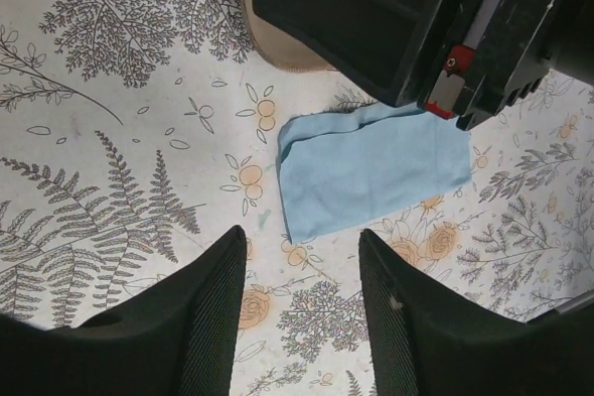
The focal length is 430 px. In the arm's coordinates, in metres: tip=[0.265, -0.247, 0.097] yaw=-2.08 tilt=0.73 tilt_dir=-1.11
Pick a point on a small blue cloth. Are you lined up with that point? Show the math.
Small blue cloth: at (372, 160)
Going straight down, the gripper lands at: (226, 172)
Offset right in the image: about 0.090 m
Offset up in the image: about -0.003 m
Image right, in the arm's axes = (cos(yaw), sin(yaw)) = (cos(-2.08), sin(-2.08)) = (-0.487, -0.873)
Image up, in the arm's axes = (-sin(yaw), cos(yaw)) = (0.873, -0.487)
Move = offset right * image right + offset up * image up = 0.090 * (-0.487, -0.873) + (-0.003) * (0.873, -0.487) = (-0.046, -0.077) m
New position = tip + move = (0.265, -0.247) + (-0.046, -0.077) = (0.219, -0.324) m
Length of the move = sqrt((-0.046)^2 + (-0.077)^2) = 0.090 m
Lined up (within 0.02 m)? 0.090 >= 0.02, so no
